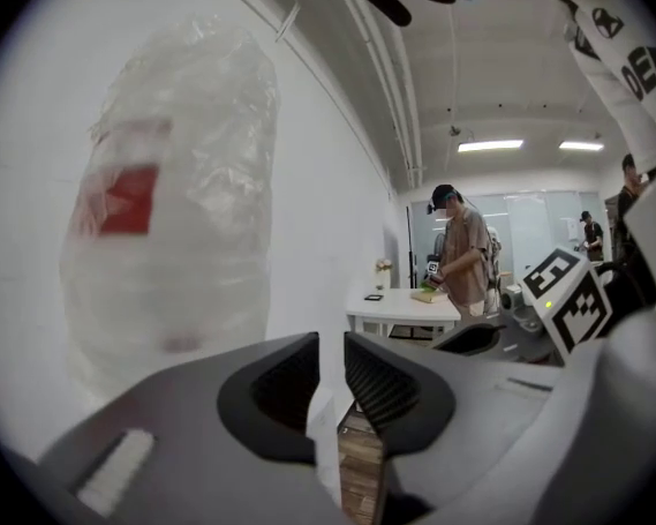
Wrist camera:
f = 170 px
(1) the depth at the point at (384, 314)?
Solution: 2.9 ft
(2) Distance from camera to the point at (332, 305): does it exceed 2 ft? True or false?
Solution: true
(3) Need depth of the point at (390, 220) from the camera.
Solution: 8.0 ft
(4) Estimate depth: the point at (361, 126).
Solution: 4.9 ft
